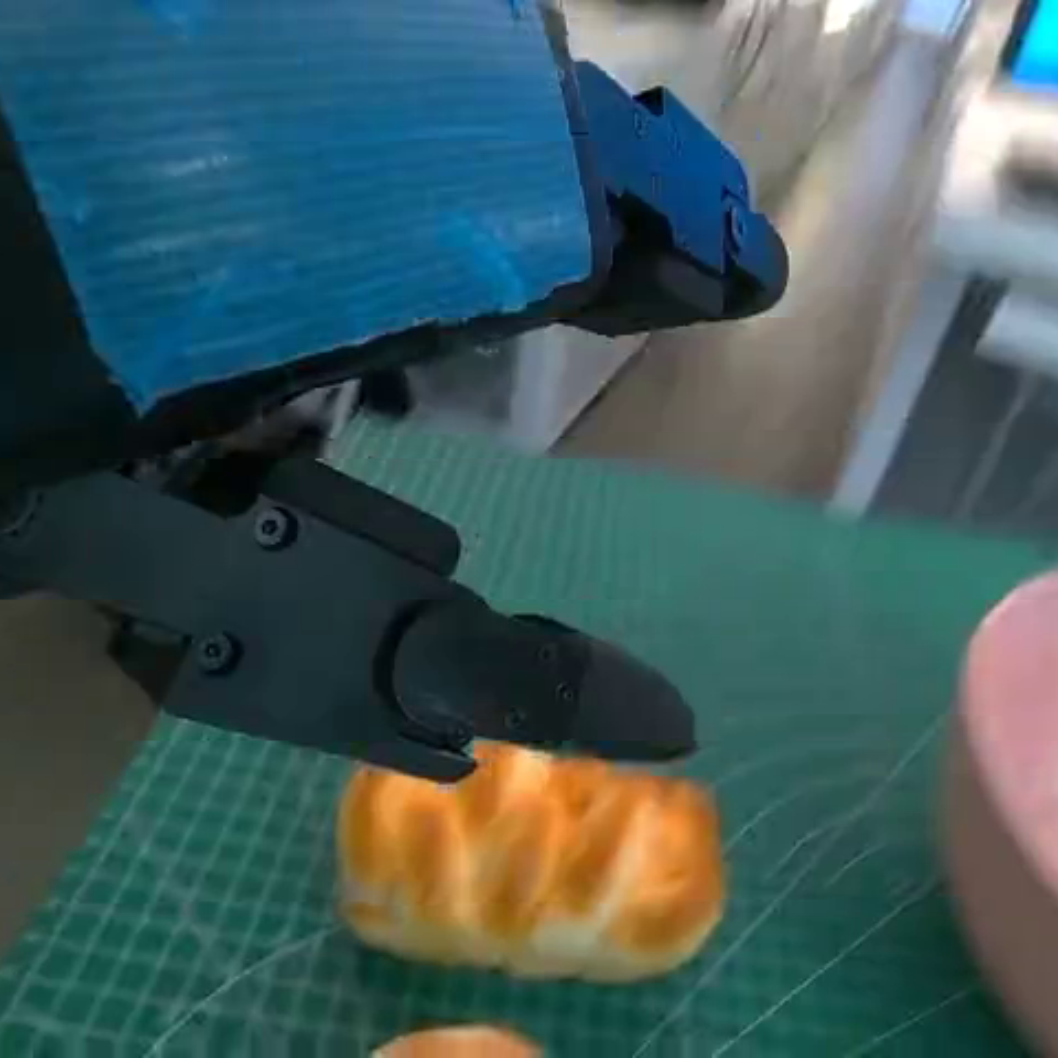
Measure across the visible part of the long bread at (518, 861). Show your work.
Actual span: about 10.6 cm
Edge pixels: (336, 831), (723, 896)
Span in pixels = sqrt((723 - 336)^2 + (896 - 831)^2) = 392 px
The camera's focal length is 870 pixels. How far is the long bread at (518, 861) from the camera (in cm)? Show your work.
Depth = focal length * actual span / span in pixels = 870 * 10.6 / 392 = 23.5 cm
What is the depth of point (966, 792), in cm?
22.6
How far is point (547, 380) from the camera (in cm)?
113.3
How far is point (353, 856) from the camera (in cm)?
22.5
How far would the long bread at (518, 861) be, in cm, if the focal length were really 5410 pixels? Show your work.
Depth = focal length * actual span / span in pixels = 5410 * 10.6 / 392 = 146.3 cm
